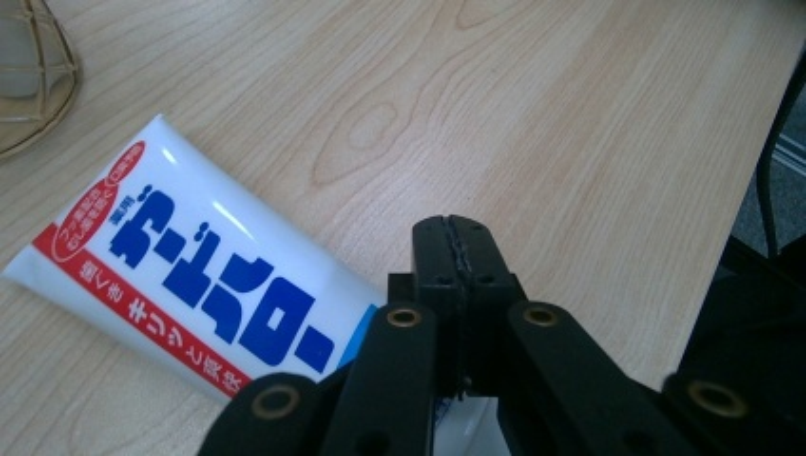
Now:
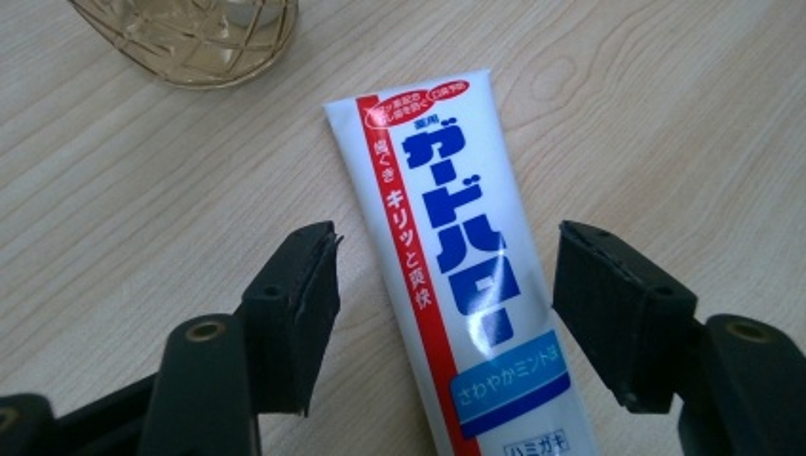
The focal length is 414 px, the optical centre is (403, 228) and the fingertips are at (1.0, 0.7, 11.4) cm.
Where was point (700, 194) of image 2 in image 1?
[535, 231]
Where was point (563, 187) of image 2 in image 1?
[388, 239]
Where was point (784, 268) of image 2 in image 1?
[626, 300]
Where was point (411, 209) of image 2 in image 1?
[161, 308]
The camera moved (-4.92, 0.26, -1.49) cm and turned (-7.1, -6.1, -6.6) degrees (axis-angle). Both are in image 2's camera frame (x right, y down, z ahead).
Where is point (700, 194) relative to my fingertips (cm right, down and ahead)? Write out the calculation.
Same point in image 1: (535, 231)
Lens distortion: small
Corrected for the turn = (535, 231) rotated by (7.1, 6.1, 6.6) degrees = (588, 197)
Shift in x = 588 − 700 = -112 px
Pixels from centre = 588 − 403 = 185 px
Depth = (focal length × move right − pixels from centre × move ahead) ÷ shift = (414 × (-4.92) − 185 × (-1.49)) ÷ (-112) = (-2036.88 − (-275.65)) ÷ (-112) = -1761.23 ÷ (-112) = 15.7 cm
Right of the camera = (x − centre x) × depth ÷ focal length = (700 − 403) × 15.7 ÷ 414 = 11.3 cm
Down from the camera = (y − centre y) × depth ÷ focal length = (194 − 228) × 15.7 ÷ 414 = -1.3 cm
Offset = (right, down, depth) − fingertips = (11.3, -1.3, 15.7) − (1.0, 0.7, 11.4) = (10.3, -2.0, 4.3) cm
Between the fingers? no
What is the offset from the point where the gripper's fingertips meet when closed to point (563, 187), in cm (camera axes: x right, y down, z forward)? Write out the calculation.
Same point in image 1: (388, 239)
Lens distortion: small
Corrected for the turn = (388, 239) rotated by (7.1, 6.1, 6.6) degrees = (434, 188)
Shift in x = 434 − 563 = -129 px
Pixels from centre = 434 − 403 = 31 px
Depth = (focal length × move right − pixels from centre × move ahead) ÷ shift = (414 × (-4.92) − 31 × (-1.49)) ÷ (-129) = (-2036.88 − (-46.19)) ÷ (-129) = -1990.69 ÷ (-129) = 15.4 cm
Right of the camera = (x − centre x) × depth ÷ focal length = (563 − 403) × 15.4 ÷ 414 = 6.0 cm
Down from the camera = (y − centre y) × depth ÷ focal length = (187 − 228) × 15.4 ÷ 414 = -1.5 cm
Offset = (right, down, depth) − fingertips = (6.0, -1.5, 15.4) − (1.0, 0.7, 11.4) = (5.0, -2.2, 4.0) cm
Between the fingers? no
